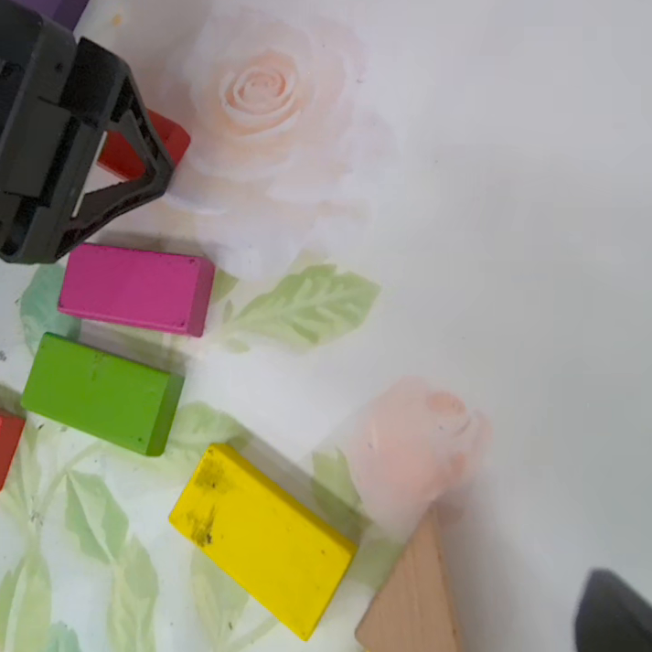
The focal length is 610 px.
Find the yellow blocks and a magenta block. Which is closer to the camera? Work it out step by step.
Yellow blocks: at (262, 542), depth ~ 20.5 cm
Magenta block: at (134, 290), depth ~ 24.4 cm
Compare the depths: 20.5 < 24.4
Closer: yellow blocks
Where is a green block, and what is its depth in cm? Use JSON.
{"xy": [100, 390], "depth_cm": 23.6}
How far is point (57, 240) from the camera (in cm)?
20.3
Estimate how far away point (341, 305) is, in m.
0.233
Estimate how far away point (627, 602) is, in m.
0.083
